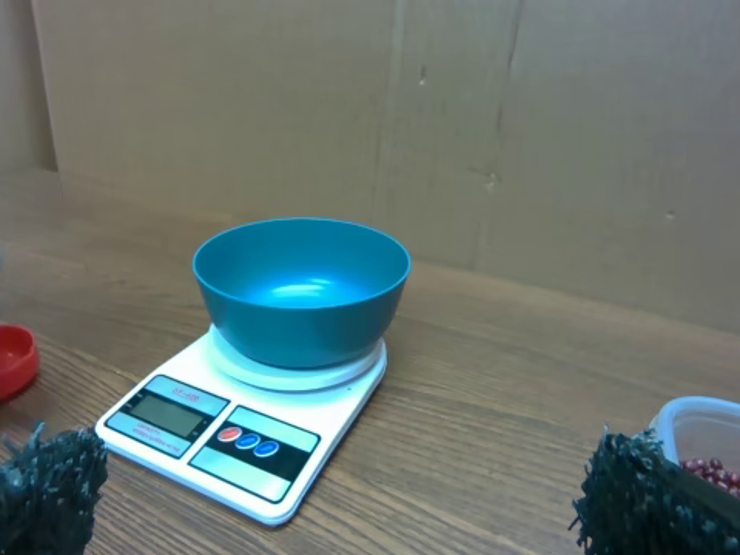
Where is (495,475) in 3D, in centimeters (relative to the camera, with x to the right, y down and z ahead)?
(8.4, 13.3, 33.8)

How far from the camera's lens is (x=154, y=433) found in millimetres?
324

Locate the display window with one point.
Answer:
[174, 409]

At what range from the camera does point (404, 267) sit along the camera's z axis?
390 millimetres

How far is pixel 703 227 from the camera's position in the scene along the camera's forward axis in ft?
1.73

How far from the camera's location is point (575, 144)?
549mm

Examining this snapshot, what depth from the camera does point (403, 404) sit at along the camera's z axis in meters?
0.40

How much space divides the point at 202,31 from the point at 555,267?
574mm

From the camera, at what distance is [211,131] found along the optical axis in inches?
29.41

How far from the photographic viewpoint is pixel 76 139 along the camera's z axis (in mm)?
881

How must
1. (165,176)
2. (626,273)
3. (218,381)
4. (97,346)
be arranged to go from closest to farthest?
(218,381) < (97,346) < (626,273) < (165,176)

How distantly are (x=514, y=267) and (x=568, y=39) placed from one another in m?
0.26

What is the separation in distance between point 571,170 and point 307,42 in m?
0.36

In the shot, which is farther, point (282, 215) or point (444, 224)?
point (282, 215)

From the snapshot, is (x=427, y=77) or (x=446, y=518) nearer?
(x=446, y=518)

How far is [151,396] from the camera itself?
1.155 feet

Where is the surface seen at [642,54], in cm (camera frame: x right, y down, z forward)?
(26.6, -21.8, 49.6)

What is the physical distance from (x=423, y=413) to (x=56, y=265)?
46.9 centimetres
